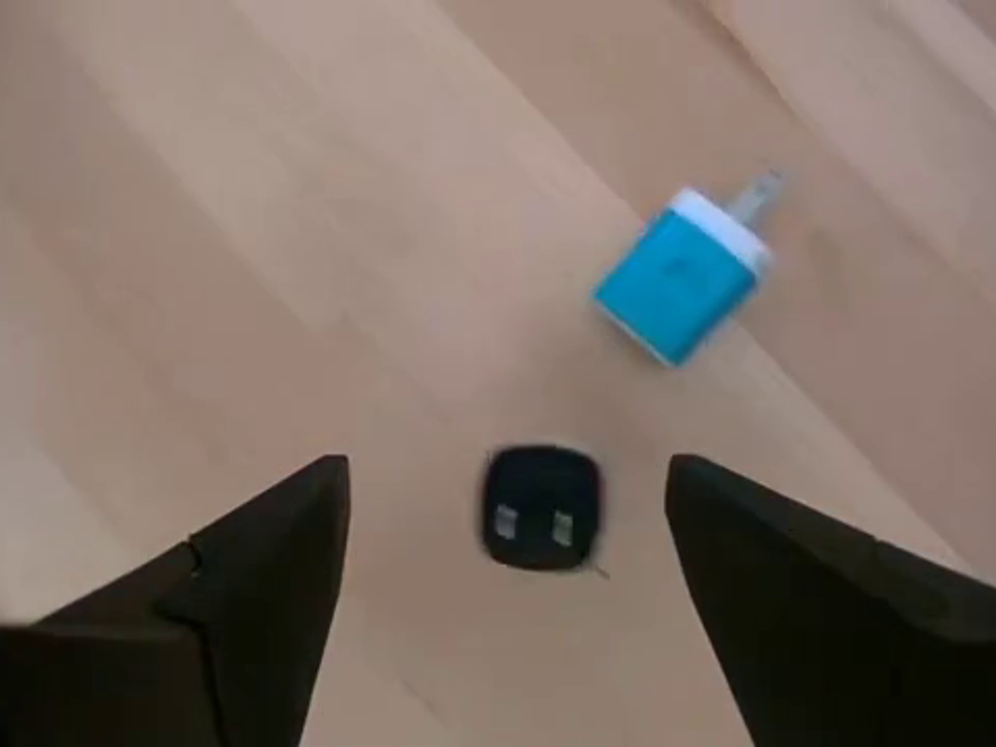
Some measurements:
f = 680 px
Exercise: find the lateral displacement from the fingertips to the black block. Right by 0.4 inches.
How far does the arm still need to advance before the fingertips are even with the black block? Roughly 1.4 inches.
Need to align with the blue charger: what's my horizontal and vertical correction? Right by 1.7 inches / up by 0.8 inches.
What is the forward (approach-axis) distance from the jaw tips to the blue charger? Roughly 2.4 inches.
